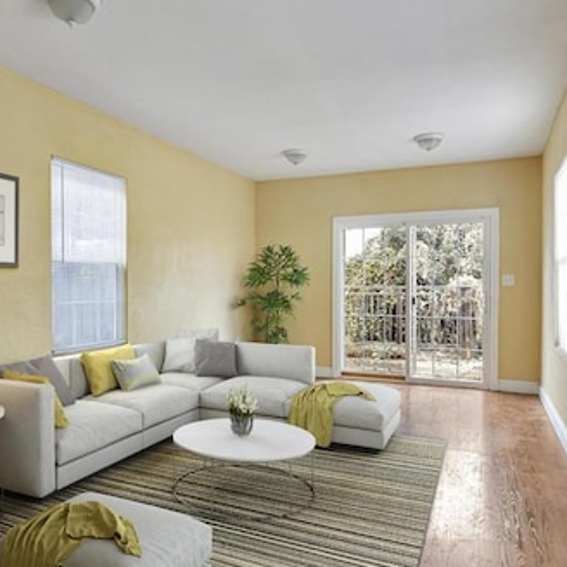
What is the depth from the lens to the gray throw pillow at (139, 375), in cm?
411.7
